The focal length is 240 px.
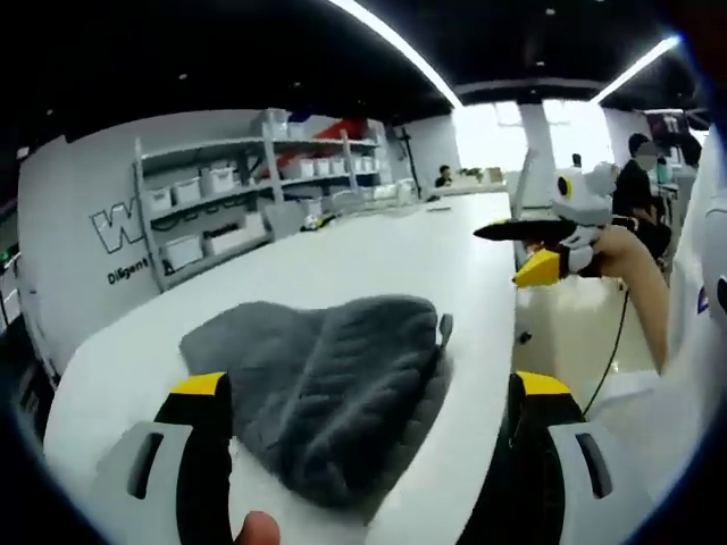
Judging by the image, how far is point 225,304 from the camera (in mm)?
309

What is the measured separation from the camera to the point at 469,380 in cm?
16.2

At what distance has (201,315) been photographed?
0.276m

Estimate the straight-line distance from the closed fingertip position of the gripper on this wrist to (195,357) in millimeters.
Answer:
184

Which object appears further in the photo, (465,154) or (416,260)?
(465,154)

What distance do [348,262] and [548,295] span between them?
359 mm

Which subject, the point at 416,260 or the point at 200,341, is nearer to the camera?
the point at 200,341

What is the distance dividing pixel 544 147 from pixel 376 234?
507.9cm

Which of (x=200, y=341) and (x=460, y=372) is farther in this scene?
(x=200, y=341)

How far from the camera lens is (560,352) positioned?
0.551ft

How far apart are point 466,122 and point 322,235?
489.5 cm

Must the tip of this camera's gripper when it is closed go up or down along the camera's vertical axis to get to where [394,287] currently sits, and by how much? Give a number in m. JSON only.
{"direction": "up", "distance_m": 0.030}

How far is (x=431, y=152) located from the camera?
428.6cm

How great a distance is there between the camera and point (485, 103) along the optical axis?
3640mm

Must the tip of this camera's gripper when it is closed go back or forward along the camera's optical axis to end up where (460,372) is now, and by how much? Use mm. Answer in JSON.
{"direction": "forward", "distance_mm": 47}

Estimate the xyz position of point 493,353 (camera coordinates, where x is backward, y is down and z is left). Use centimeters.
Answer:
(-18.7, 7.2, -11.2)

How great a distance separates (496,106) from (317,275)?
5413 millimetres

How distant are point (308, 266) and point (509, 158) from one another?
5.098m

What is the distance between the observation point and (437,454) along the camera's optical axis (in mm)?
106

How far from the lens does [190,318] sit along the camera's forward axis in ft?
0.872

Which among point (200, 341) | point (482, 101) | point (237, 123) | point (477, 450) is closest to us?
point (477, 450)

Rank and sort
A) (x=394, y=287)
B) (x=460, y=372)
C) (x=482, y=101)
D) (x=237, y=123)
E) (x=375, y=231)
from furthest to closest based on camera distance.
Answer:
(x=482, y=101)
(x=237, y=123)
(x=375, y=231)
(x=394, y=287)
(x=460, y=372)

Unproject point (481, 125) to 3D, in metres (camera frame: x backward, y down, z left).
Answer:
(-3.901, -3.040, -2.307)

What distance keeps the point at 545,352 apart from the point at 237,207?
2.873m

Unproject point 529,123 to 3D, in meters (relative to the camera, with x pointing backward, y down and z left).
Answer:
(-3.371, -3.048, -3.271)

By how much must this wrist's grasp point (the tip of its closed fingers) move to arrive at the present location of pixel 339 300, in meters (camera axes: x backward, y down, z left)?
(-0.189, -0.015, 0.037)

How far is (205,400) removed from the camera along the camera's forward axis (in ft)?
0.243
